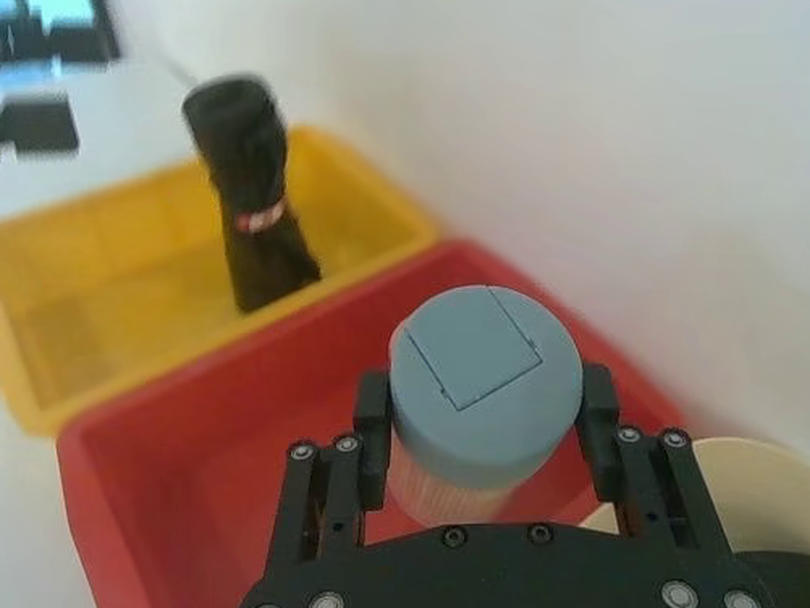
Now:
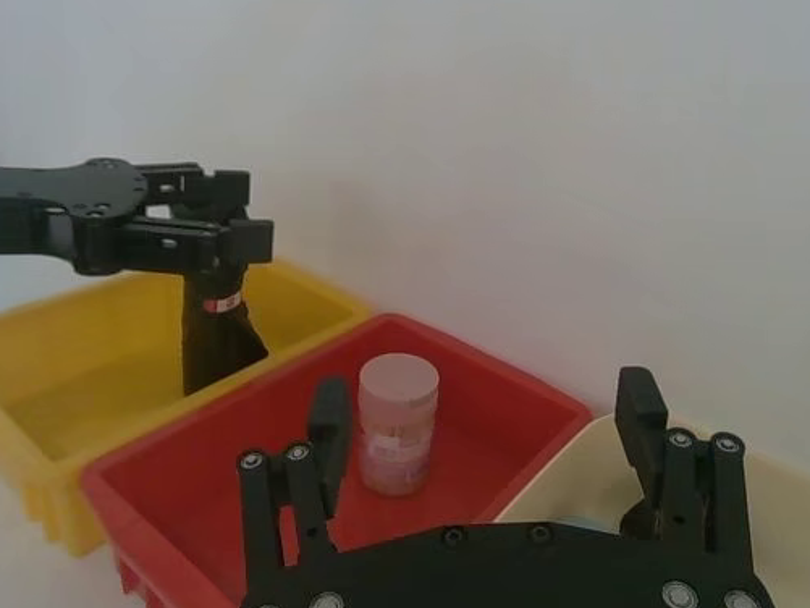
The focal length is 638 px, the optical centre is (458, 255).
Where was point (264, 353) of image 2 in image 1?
[315, 273]
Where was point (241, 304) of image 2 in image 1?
[284, 216]
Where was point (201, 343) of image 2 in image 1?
[239, 259]
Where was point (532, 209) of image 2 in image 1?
[645, 138]
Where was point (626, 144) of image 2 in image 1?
[804, 60]
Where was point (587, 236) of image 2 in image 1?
[721, 190]
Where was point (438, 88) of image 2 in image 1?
out of view
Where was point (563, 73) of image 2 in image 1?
out of view
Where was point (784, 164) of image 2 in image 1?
out of view
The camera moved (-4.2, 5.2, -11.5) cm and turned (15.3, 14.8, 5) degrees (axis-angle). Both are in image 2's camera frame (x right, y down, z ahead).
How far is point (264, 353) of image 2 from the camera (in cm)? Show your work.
Match in image 1: (315, 273)
Lens distortion: small
With the camera's turn undone = (315, 273) rotated by (-15.3, -14.8, -5) degrees = (124, 484)
Disparity in x = 124 - 264 = -140 px
Pixels from centre = 124 - 458 = -334 px
Depth = (focal length * move right - pixels from centre * move ahead) / disparity = (638 * (-4.2) - (-334) * (-11.5)) / (-140) = (-2679.6 - 3841) / (-140) = -6520.6 / (-140) = 46.6 cm
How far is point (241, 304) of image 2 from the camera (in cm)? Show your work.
Match in image 1: (284, 216)
Lens distortion: small
With the camera's turn undone = (284, 216) rotated by (-15.3, -14.8, -5) degrees = (86, 420)
Disparity in x = 86 - 241 = -155 px
Pixels from centre = 86 - 458 = -372 px
Depth = (focal length * move right - pixels from centre * move ahead) / disparity = (638 * (-4.2) - (-372) * (-11.5)) / (-155) = (-2679.6 - 4278) / (-155) = -6957.6 / (-155) = 44.9 cm
